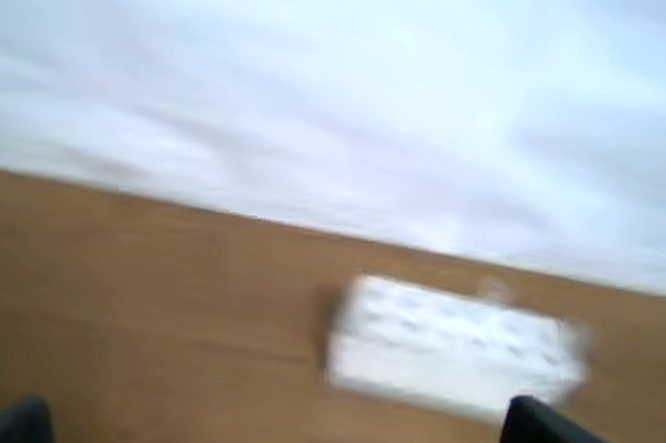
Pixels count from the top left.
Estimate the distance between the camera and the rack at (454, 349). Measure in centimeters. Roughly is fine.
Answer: 43
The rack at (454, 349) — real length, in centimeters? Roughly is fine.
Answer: 21
